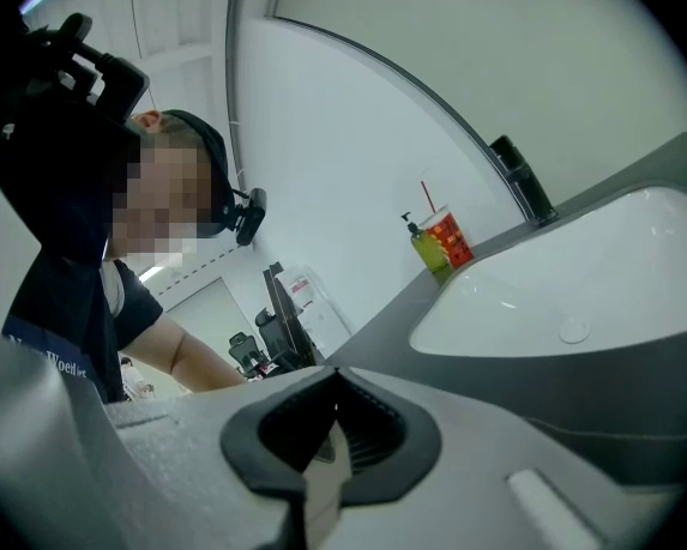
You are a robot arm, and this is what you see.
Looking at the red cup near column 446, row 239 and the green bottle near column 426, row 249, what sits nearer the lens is the red cup.
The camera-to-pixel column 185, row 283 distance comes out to 325 centimetres.
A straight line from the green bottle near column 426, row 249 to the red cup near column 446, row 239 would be 9 centimetres long.
